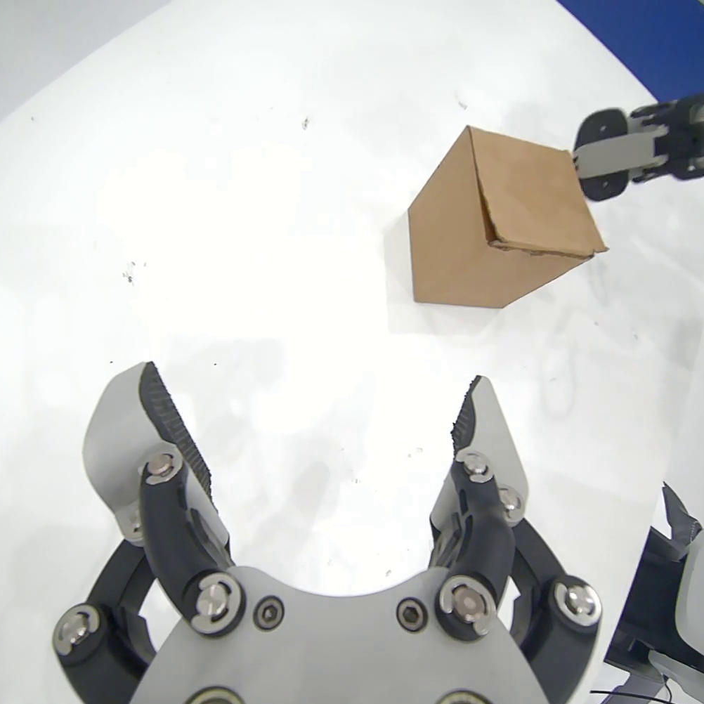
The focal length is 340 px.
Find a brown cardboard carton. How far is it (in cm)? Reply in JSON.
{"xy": [499, 220], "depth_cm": 18.0}
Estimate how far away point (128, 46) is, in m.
0.226
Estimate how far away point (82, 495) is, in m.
0.179
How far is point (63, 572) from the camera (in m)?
0.170
